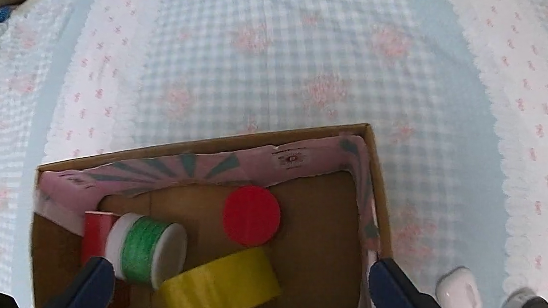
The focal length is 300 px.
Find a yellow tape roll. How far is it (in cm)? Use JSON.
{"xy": [222, 290], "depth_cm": 19.7}
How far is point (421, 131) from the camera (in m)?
0.257
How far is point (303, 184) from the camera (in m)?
0.278
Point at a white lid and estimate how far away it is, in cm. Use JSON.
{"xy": [174, 256], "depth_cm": 25.9}
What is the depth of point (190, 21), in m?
0.362
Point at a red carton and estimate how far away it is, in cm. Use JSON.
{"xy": [96, 238], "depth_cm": 28.4}
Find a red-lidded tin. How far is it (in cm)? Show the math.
Position in the image: (251, 216)
Endpoints: (222, 216), (281, 216)
Size in the image = 281 - 222 = 59 px
Actual size ~ 5.0 cm
Depth = focal length * actual size / size in the image = 300 * 5.0 / 59 = 25.4 cm
